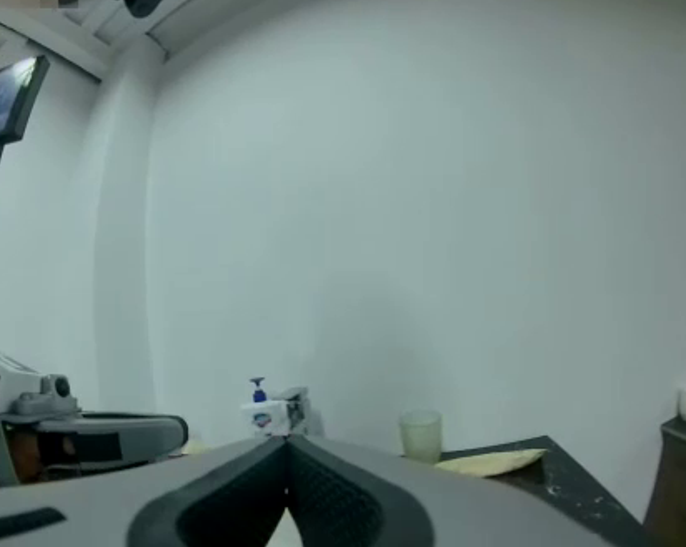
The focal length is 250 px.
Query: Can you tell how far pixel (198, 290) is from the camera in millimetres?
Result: 666
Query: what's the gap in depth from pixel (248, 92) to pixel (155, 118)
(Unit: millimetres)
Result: 134
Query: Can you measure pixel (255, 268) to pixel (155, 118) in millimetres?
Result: 1032
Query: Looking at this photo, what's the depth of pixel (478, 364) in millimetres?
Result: 488
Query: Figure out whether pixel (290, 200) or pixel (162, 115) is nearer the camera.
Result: pixel (290, 200)
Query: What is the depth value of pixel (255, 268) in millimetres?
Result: 638
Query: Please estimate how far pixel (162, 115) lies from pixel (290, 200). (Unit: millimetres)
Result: 920
